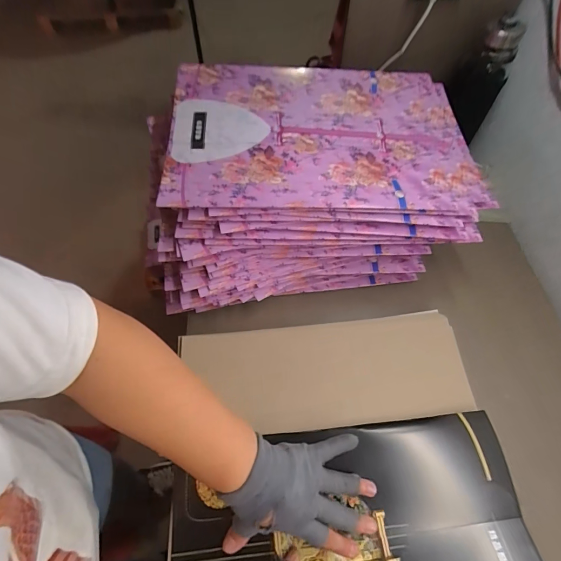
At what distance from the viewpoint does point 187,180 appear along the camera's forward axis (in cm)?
44.8

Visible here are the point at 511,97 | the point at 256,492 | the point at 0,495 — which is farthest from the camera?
the point at 511,97

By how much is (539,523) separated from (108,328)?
65.9 centimetres

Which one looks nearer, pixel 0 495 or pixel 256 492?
pixel 0 495

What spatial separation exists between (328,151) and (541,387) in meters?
0.517

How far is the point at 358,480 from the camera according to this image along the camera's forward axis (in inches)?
15.10

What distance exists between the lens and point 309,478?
0.352 meters

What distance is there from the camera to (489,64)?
1.914 ft

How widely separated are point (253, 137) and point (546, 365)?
0.593 meters

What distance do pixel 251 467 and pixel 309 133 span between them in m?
0.441

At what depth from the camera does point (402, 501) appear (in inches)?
15.28

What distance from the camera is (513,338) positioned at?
1.939 feet

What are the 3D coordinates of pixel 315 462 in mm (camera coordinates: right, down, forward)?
(39, 199, 363)

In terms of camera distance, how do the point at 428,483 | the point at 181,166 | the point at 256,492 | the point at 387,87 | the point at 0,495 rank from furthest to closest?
the point at 387,87, the point at 181,166, the point at 428,483, the point at 256,492, the point at 0,495

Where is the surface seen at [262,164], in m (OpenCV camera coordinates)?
(-0.025, -0.162, 0.462)

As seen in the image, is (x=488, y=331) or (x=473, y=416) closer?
(x=473, y=416)

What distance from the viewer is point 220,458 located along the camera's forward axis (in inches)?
11.60

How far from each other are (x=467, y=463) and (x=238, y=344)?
0.322 m

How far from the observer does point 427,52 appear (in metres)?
0.596

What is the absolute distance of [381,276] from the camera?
57.1 cm

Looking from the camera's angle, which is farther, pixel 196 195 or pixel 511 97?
pixel 511 97

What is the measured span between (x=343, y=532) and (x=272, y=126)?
0.525m

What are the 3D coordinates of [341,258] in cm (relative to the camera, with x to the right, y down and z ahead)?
(9.4, -3.4, 51.4)
